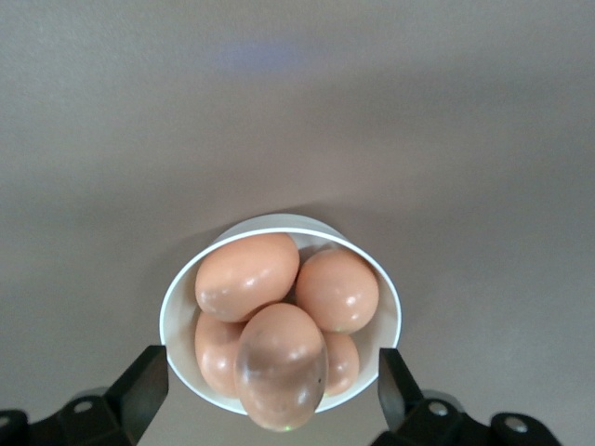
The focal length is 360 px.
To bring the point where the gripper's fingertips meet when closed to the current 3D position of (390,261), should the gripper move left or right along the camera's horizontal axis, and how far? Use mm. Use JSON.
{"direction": "right", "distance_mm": 65}

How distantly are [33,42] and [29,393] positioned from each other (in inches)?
8.83

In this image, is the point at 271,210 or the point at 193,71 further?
the point at 271,210

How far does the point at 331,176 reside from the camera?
19.3 centimetres

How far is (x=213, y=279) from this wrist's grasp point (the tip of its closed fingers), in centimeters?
4.5

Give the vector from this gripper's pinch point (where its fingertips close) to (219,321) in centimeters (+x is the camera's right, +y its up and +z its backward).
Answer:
(-3.0, 1.0, -1.8)

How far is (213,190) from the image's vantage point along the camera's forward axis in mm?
192

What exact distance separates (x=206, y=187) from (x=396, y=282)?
0.13 metres

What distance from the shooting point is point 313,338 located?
15.8 centimetres

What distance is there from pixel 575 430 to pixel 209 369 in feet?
1.01

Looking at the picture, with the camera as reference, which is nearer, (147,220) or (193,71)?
(193,71)

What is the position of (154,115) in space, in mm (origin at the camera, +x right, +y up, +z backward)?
(-71, 53, -175)

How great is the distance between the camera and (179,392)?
0.825ft

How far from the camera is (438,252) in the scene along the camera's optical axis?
21.6 cm

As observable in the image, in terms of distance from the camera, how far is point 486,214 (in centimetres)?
20.7

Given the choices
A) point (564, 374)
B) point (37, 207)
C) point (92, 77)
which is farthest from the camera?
point (564, 374)

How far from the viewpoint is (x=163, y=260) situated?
20.8 cm

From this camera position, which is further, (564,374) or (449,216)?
(564,374)

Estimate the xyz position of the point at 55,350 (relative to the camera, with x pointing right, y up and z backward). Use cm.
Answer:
(-15.8, -8.2, -23.0)

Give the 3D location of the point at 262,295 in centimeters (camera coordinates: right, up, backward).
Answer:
(-1.7, -3.3, -16.9)

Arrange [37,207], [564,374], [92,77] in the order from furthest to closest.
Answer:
[564,374] > [37,207] > [92,77]

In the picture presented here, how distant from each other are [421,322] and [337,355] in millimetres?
81

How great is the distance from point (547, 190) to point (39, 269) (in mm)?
295

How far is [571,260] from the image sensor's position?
0.735ft

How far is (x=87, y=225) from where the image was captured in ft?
0.64

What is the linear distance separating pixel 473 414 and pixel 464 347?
7.2cm

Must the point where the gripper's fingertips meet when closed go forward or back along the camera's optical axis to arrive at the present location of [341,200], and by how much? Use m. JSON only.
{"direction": "forward", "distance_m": 0.035}
